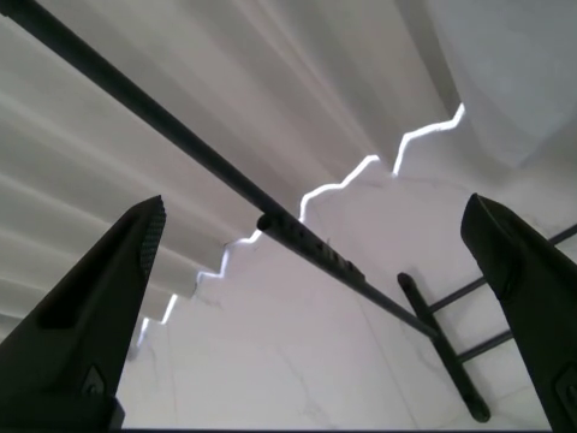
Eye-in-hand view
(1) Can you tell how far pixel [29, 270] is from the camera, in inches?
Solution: 49.6 inches
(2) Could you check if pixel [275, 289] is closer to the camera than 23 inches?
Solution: no
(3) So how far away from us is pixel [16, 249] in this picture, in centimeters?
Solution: 119.0 centimeters
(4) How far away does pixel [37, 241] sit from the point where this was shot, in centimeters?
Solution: 119.8 centimeters
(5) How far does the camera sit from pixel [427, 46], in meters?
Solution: 1.115 meters
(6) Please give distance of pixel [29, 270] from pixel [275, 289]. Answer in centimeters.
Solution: 82.5 centimeters
